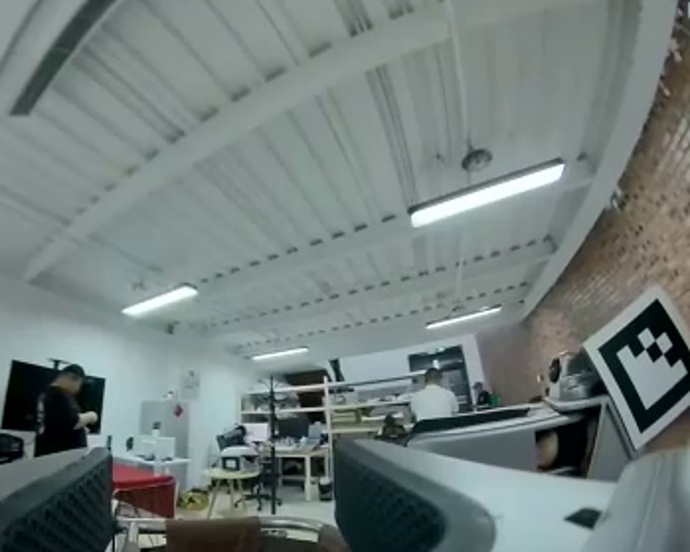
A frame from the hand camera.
distance from camera to point (x=234, y=283)?
(a) 339 centimeters
(b) 154 centimeters
a
So which is further, point (x=370, y=281) or point (x=392, y=256)?
(a) point (x=370, y=281)
(b) point (x=392, y=256)
a
nearer the camera? point (x=374, y=341) or point (x=109, y=440)
(a) point (x=109, y=440)
(b) point (x=374, y=341)
a
